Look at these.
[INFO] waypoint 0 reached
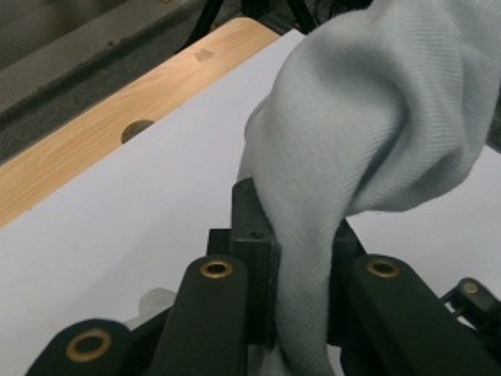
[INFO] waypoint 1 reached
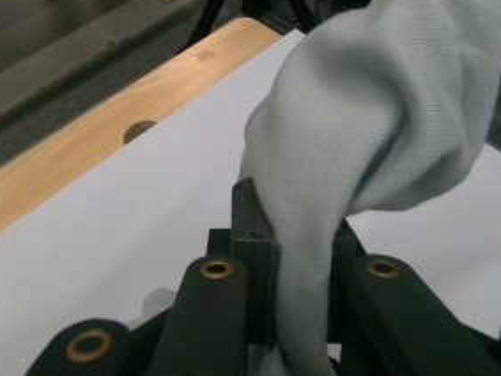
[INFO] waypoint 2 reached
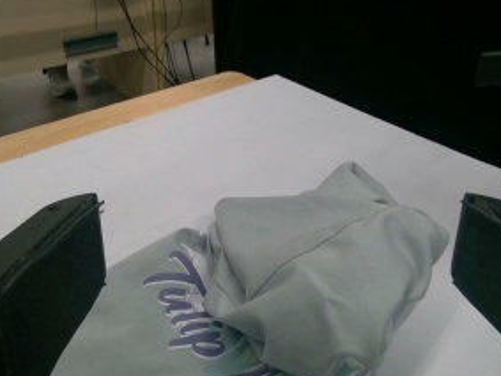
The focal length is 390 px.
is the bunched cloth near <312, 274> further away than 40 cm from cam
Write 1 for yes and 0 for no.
0
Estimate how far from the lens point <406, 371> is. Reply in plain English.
The range from the camera to point <406, 371> is 24.1 cm.
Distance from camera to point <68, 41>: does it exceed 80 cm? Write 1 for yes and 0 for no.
1
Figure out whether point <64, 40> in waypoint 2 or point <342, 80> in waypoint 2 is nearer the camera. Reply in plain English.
Between point <342, 80> in waypoint 2 and point <64, 40> in waypoint 2, the one that comes first in depth is point <342, 80> in waypoint 2.
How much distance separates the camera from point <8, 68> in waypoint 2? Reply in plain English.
The distance from the camera to point <8, 68> in waypoint 2 is 125.1 cm.
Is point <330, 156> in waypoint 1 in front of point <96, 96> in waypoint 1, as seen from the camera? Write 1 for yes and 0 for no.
1
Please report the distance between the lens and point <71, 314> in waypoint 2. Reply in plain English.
Relative to the camera, point <71, 314> in waypoint 2 sits at a depth of 7.7 cm.
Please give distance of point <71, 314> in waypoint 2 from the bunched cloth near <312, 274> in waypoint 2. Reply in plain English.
Point <71, 314> in waypoint 2 and the bunched cloth near <312, 274> in waypoint 2 sit about 13.2 cm from each other.
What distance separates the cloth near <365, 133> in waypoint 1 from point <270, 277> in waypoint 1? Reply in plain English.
The Euclidean distance from the cloth near <365, 133> in waypoint 1 to point <270, 277> in waypoint 1 measures 3.7 cm.
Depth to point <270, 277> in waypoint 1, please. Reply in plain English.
Measured from the camera, point <270, 277> in waypoint 1 is 8.4 cm away.
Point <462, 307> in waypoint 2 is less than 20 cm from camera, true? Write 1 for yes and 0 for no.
0
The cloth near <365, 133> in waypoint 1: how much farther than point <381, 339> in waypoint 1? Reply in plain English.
Behind point <381, 339> in waypoint 1, at a greater camera distance, sits the cloth near <365, 133> in waypoint 1, by 2.0 cm.
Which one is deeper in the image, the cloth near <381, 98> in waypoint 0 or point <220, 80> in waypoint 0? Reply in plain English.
Measured from the camera, the farther of point <220, 80> in waypoint 0 and the cloth near <381, 98> in waypoint 0 is point <220, 80> in waypoint 0.
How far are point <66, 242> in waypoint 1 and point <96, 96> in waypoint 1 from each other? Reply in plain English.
Measured in 3D, the distance from point <66, 242> in waypoint 1 to point <96, 96> in waypoint 1 is 109.5 cm.
